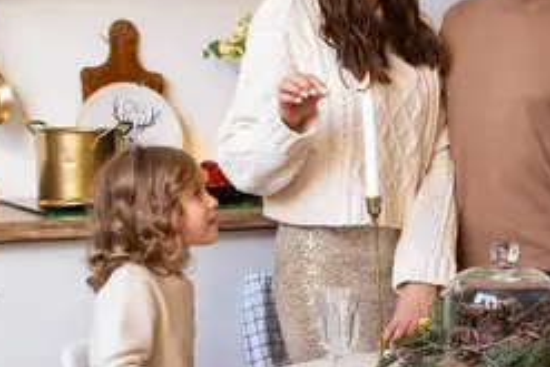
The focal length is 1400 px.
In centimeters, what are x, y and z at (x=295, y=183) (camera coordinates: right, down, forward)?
(4, 0, 257)

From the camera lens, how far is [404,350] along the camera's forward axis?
2136mm

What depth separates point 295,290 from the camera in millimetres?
2580

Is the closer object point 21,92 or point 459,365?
point 459,365

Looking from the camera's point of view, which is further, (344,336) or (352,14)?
(352,14)

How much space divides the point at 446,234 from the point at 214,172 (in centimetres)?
79

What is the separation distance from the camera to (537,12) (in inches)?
105

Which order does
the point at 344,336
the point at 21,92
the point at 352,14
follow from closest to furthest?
the point at 344,336
the point at 352,14
the point at 21,92

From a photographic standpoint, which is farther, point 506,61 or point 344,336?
point 506,61

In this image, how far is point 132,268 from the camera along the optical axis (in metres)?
2.25

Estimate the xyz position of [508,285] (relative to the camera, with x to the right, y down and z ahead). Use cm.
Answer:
(35, 15, 206)

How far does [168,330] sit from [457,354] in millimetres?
486

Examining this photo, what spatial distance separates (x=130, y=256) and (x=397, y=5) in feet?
2.52

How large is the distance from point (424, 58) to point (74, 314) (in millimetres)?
858

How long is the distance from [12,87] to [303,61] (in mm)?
1048

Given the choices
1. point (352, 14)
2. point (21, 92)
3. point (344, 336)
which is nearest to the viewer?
point (344, 336)

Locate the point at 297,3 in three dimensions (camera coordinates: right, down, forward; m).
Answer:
(0.04, -0.33, 2.57)

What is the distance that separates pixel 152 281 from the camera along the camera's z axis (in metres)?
2.25

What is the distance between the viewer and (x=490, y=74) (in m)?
2.65

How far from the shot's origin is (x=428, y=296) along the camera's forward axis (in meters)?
2.53

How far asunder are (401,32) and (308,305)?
55 cm

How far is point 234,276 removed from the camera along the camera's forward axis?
298 cm

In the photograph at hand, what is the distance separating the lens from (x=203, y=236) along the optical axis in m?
2.32
